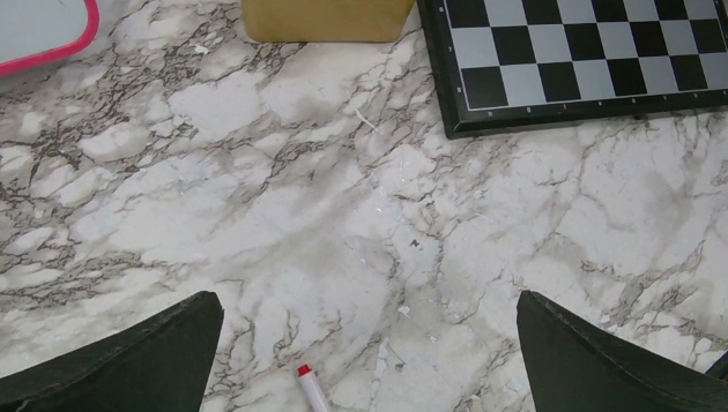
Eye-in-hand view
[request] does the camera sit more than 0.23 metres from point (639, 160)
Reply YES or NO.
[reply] YES
